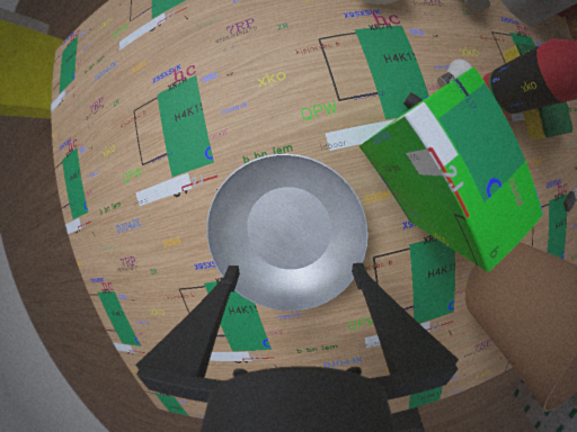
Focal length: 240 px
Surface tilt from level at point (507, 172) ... 0°
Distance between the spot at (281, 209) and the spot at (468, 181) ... 6.3 in
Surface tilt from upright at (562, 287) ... 1°
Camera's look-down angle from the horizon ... 77°
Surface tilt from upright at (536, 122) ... 1°
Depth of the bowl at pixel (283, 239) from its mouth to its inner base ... 1.2 in
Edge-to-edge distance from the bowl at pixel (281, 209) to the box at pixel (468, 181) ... 1.2 in
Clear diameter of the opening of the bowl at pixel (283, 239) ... 5.1 in
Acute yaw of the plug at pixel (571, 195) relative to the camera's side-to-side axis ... 42°
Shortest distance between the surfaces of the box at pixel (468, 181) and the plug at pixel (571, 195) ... 8.4 in
